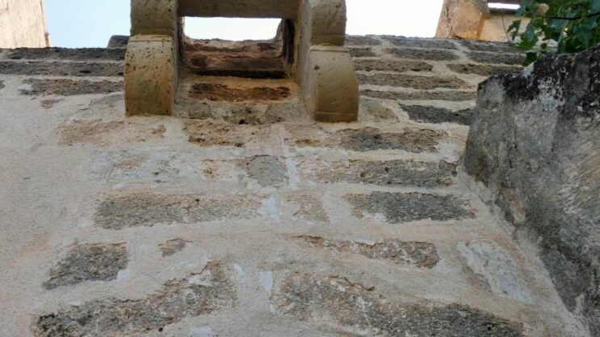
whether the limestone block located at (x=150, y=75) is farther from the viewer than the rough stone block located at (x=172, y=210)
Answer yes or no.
Yes
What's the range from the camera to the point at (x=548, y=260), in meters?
It's roughly 1.929 meters from the lens.
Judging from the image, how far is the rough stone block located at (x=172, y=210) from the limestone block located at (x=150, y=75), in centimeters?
~69.0 centimeters
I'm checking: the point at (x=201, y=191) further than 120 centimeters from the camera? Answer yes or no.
Yes
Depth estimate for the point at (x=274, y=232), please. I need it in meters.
I'd say 2.068 meters.
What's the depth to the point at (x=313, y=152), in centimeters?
249.6 centimeters, roughly.
